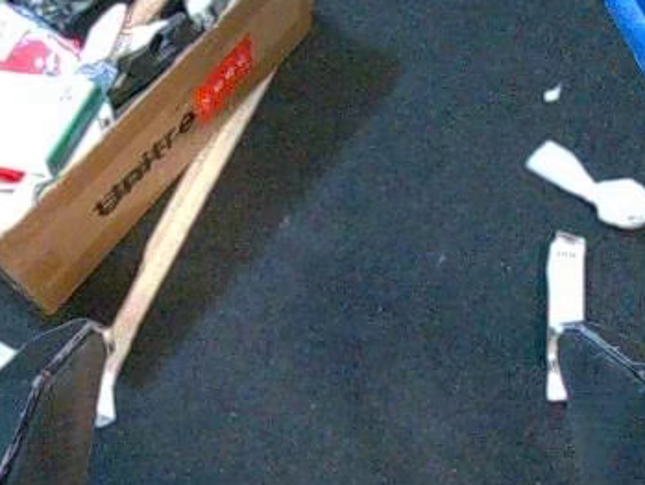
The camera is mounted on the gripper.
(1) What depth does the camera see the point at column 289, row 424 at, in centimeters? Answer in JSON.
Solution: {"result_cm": 73.9}
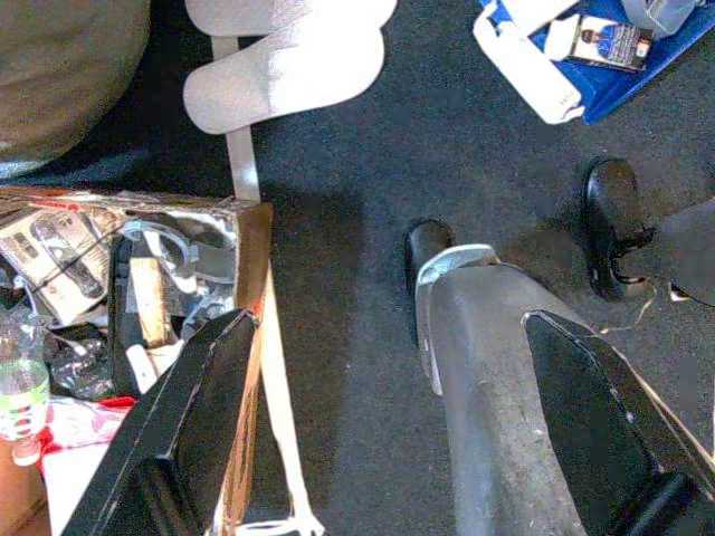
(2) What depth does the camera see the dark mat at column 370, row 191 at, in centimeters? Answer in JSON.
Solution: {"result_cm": 61.3}
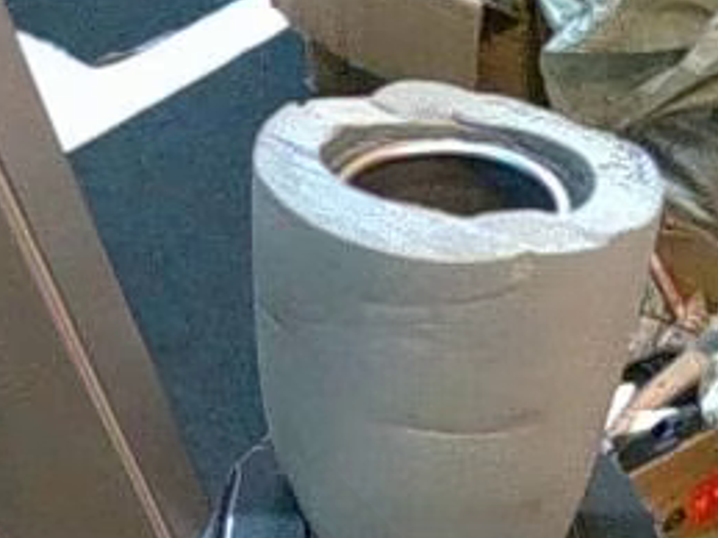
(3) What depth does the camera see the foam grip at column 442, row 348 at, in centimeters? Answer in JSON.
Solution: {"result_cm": 6.7}
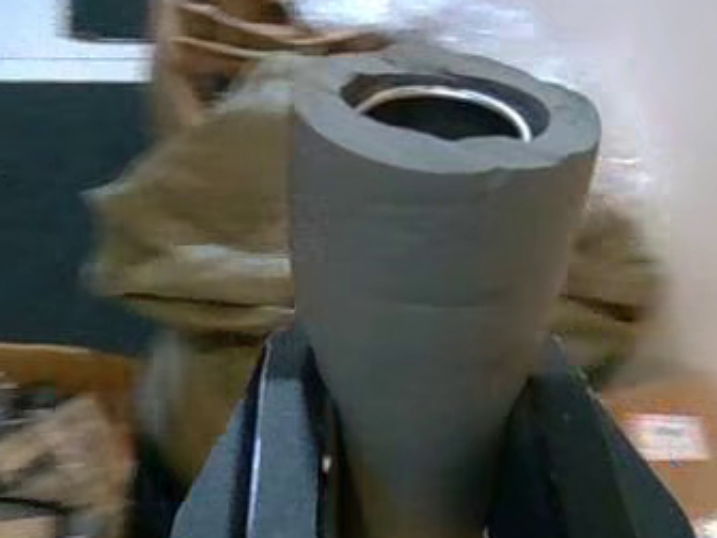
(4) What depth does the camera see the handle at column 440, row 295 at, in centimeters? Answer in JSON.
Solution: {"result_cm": 7.1}
